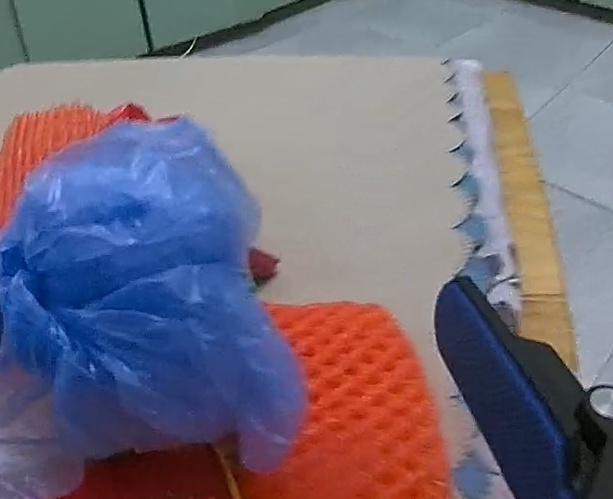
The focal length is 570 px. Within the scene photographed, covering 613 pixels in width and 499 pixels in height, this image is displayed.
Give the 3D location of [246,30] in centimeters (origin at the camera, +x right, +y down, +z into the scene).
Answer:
(-22.2, -83.2, 205.4)

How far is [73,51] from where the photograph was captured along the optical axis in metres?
1.604

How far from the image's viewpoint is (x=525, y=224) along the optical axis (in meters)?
0.337

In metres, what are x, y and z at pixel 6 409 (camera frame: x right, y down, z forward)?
(-0.084, 0.051, 0.147)

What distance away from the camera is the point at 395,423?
0.188m

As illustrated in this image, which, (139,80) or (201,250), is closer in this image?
(201,250)

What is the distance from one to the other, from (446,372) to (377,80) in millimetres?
298

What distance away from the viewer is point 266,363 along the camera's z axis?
0.146m

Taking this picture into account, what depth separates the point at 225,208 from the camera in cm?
15.1

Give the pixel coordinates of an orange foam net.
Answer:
(349, 436)

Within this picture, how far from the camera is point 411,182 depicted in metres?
0.352

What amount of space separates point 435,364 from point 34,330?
17.3cm

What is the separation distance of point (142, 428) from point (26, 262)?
54 mm

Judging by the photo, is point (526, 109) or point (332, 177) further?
point (526, 109)

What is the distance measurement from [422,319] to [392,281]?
3.0 centimetres

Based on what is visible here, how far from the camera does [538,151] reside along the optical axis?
1263 mm

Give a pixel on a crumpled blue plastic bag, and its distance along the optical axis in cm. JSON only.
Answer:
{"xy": [138, 296], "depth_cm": 13.5}

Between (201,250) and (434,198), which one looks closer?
(201,250)

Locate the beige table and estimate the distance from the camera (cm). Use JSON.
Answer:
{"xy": [358, 156], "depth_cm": 38.0}

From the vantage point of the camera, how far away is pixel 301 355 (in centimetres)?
21.3
